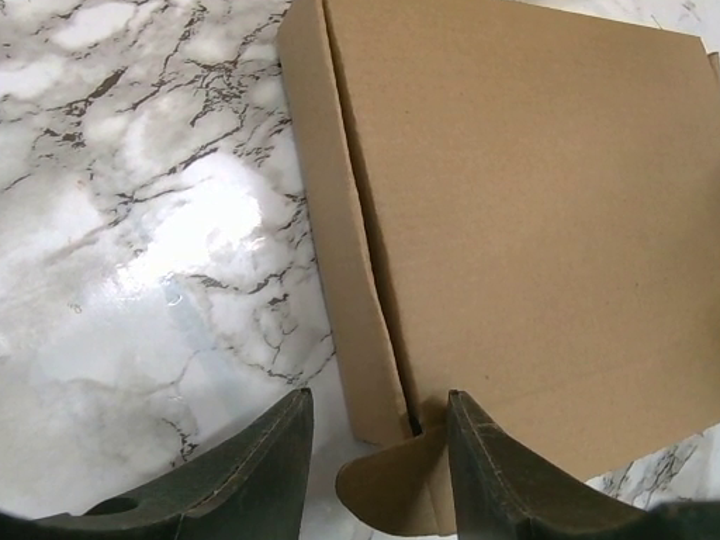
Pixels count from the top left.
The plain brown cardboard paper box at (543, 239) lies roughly 75 millimetres from the fingertips.
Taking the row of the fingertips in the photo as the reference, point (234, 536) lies below it.
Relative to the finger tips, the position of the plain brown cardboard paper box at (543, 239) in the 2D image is higher.
